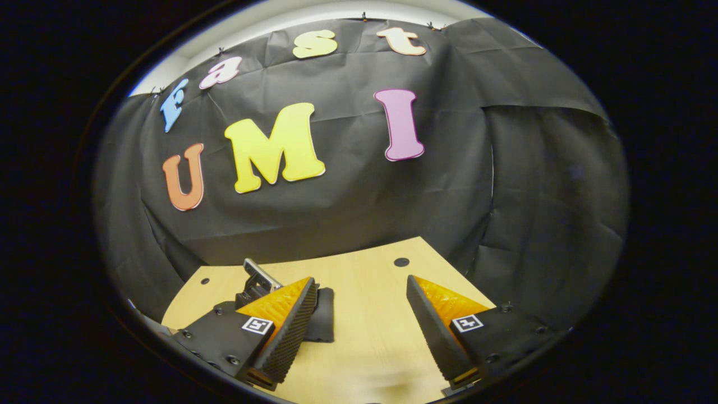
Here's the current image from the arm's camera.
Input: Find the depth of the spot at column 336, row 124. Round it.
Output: About 24 inches.
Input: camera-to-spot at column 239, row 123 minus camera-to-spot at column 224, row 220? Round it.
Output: About -3 inches.
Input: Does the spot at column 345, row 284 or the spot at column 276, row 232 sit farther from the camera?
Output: The spot at column 276, row 232.
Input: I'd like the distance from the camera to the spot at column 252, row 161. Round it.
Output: About 24 inches.
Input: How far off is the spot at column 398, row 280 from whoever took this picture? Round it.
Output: About 21 inches.
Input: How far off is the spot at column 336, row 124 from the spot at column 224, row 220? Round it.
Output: About 26 inches.
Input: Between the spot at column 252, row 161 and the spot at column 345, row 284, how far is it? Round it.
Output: About 25 inches.
